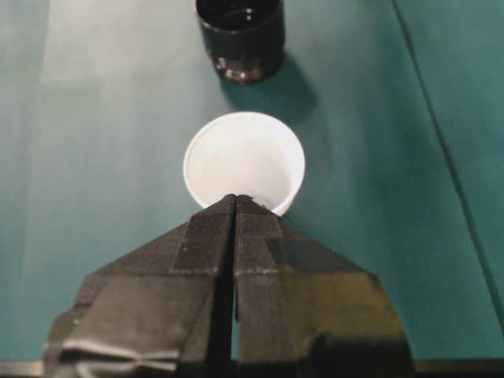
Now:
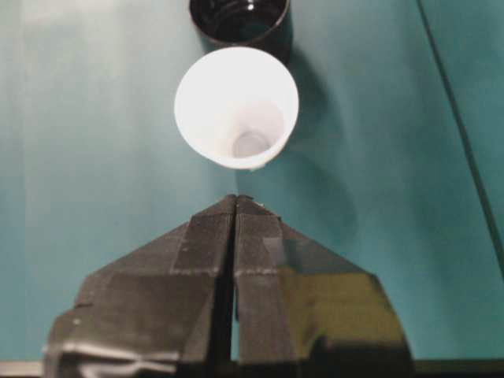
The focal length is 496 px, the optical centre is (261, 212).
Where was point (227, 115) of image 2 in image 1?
[235, 174]
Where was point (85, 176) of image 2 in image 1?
[88, 230]
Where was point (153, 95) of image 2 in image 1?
[162, 154]
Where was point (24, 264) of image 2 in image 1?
[17, 317]
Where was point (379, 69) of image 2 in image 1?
[385, 137]
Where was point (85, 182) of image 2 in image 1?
[87, 235]
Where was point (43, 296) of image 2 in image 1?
[33, 351]
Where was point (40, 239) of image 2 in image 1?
[36, 292]
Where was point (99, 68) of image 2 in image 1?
[111, 127]
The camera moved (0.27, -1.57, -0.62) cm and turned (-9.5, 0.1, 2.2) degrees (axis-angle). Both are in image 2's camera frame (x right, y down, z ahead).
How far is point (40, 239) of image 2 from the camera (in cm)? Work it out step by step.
Match in image 1: (36, 292)
Lens distortion: small
With the camera's turn undone = (36, 292) rotated by (9.5, -0.1, -2.2) degrees = (40, 218)
Parallax in y = 218 - 239 = -21 px
Pixels from centre = 218 - 212 = 6 px
Depth = (focal length · move down - pixels from centre · move ahead) / parallax = (496 · (-1.57) - 6 · (-0.62)) / (-21) = (-778.72 - (-3.72)) / (-21) = -775 / (-21) = 36.9 cm
